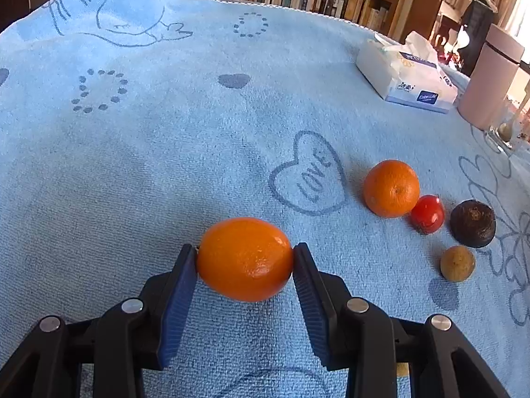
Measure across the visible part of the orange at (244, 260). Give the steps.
True span: about 3.4 cm
Opposite edges: (234, 299), (256, 218)
Apparent span = sqrt((256 - 234)^2 + (299 - 218)^2) = 84 px
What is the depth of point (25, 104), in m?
0.164
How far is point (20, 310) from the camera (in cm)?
9.8
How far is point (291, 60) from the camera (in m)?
0.319
